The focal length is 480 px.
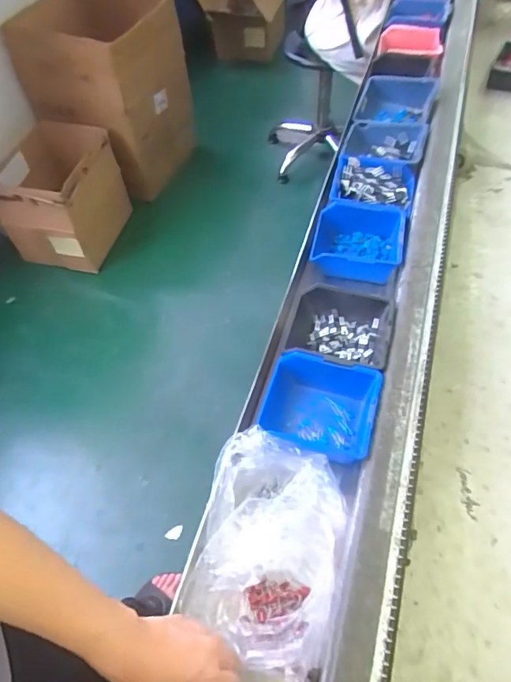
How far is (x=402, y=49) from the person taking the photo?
98.5 cm

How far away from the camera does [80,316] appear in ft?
5.42

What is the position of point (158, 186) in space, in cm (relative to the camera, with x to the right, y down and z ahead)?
(-37.4, -59.7, 187.6)

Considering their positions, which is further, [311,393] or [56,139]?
[56,139]

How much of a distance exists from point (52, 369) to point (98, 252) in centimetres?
43.7

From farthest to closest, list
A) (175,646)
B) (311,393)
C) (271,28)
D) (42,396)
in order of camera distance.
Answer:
(271,28), (42,396), (311,393), (175,646)

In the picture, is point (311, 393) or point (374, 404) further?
point (311, 393)

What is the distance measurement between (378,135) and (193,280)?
0.94 meters

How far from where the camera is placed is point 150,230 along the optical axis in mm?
1823

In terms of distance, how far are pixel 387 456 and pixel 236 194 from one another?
4.965 ft

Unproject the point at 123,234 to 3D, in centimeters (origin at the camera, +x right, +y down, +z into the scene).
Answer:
(-49.9, -40.4, 183.2)

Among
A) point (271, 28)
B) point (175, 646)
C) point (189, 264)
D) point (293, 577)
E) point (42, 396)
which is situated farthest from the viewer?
point (271, 28)

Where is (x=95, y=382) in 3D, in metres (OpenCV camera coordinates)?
(-0.512, 0.133, 1.554)

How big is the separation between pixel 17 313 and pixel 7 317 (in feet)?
0.12

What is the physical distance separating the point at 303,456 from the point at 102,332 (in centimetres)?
120.1

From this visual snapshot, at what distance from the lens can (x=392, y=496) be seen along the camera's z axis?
1.689ft

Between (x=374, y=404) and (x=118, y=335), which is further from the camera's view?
(x=118, y=335)

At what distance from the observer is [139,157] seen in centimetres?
175.6

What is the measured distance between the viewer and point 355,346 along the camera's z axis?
669 mm

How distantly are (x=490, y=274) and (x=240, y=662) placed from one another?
0.68 meters

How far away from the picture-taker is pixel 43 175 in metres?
1.70

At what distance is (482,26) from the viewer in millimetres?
1140

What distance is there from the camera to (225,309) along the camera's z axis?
1574mm
